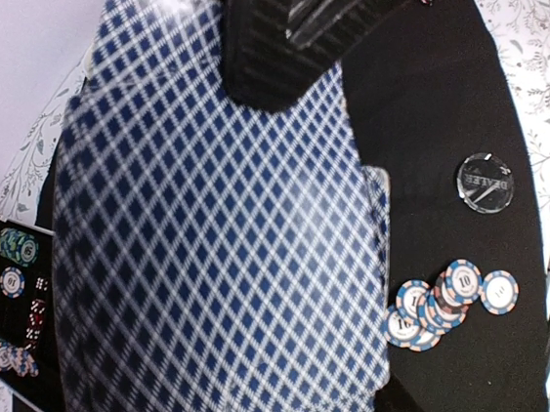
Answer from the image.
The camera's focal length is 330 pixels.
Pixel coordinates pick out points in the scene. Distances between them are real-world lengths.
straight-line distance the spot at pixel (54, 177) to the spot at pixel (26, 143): 5 in
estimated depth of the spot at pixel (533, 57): 12 in
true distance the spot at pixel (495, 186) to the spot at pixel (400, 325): 6 in
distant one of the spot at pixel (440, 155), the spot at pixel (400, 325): the spot at pixel (440, 155)
